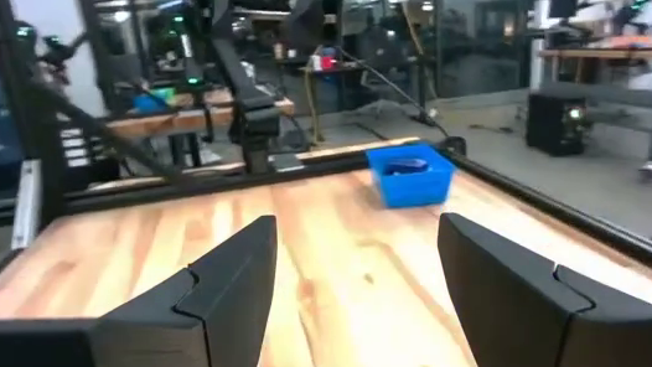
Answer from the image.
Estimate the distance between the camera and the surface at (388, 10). around 4.51m
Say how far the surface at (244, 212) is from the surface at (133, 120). around 1.26m
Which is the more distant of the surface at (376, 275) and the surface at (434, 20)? the surface at (434, 20)
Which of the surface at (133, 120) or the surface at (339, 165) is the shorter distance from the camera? the surface at (339, 165)
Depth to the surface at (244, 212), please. around 0.66m
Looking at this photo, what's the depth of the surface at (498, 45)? around 4.94m
